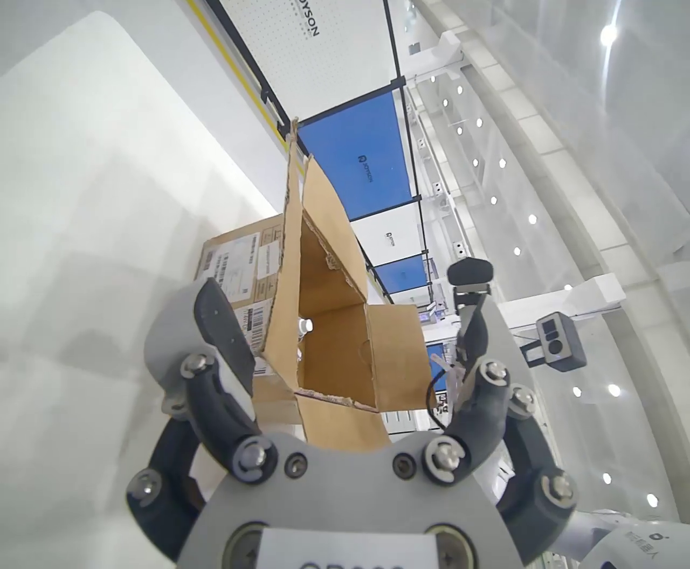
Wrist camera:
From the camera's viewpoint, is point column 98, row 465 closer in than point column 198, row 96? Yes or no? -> Yes.
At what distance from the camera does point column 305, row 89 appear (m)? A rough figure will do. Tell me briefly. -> The depth is 2.1 metres.
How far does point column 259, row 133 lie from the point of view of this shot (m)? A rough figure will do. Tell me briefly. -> It's roughly 2.0 metres from the lens.
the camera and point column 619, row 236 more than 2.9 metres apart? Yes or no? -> Yes.
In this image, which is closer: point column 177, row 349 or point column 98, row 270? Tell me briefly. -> That would be point column 177, row 349.
